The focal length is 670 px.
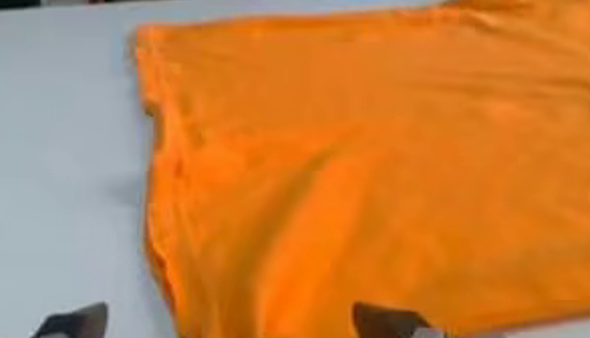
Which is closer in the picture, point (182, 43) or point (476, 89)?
point (476, 89)

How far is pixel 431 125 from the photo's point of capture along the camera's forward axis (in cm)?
41.9

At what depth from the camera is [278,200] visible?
0.338 metres

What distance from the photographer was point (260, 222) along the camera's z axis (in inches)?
12.54

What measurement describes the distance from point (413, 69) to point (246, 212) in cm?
23.0

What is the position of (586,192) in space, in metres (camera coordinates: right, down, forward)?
(0.141, 0.011, 0.348)

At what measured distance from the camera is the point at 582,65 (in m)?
0.507

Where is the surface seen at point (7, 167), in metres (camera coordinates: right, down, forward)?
(-0.170, -0.001, 0.372)

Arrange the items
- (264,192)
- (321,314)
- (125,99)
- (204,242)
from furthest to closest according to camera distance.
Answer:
(125,99) → (264,192) → (204,242) → (321,314)

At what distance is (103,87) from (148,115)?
0.070 m

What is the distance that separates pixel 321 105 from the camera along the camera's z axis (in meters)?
0.446

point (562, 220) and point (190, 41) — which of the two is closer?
point (562, 220)

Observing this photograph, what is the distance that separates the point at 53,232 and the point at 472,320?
0.634ft

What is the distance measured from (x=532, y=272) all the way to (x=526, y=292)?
1.5cm

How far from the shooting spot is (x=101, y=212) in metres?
0.330

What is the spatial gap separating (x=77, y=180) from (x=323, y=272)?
15.7 cm

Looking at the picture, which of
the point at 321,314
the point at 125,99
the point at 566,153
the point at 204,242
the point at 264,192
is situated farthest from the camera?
the point at 125,99

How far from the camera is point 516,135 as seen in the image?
40.3 centimetres

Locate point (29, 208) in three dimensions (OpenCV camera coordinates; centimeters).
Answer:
(-14.0, 2.1, 33.3)

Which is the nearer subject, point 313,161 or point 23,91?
point 313,161

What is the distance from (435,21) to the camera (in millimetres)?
615

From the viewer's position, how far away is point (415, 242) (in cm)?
30.8

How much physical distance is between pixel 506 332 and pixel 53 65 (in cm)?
42.1
